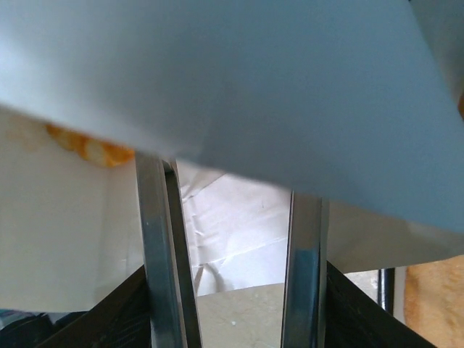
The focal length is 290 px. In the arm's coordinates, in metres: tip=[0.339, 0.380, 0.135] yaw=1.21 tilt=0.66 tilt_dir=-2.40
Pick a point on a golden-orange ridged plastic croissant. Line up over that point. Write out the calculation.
Golden-orange ridged plastic croissant: at (104, 154)
Going straight down, the gripper lands at: (236, 269)
Error right in the image ≈ -0.130 m
Error up in the image ≈ 0.026 m
Image right, in the arm's axes = (cos(yaw), sin(yaw)) = (cos(1.21), sin(1.21)) = (0.353, 0.936)
Image up, in the arm's axes = (-sin(yaw), cos(yaw)) = (-0.936, 0.353)
Move = error right × image right + error up × image up = -0.130 × (0.353, 0.936) + 0.026 × (-0.936, 0.353) = (-0.070, -0.113) m
Target = tip + move = (0.339, 0.380) + (-0.070, -0.113) = (0.269, 0.267) m
Length of the move = √((-0.070)² + (-0.113)²) = 0.133 m
Lined up to begin with (within 0.02 m)? 0.133 ≥ 0.02, so no
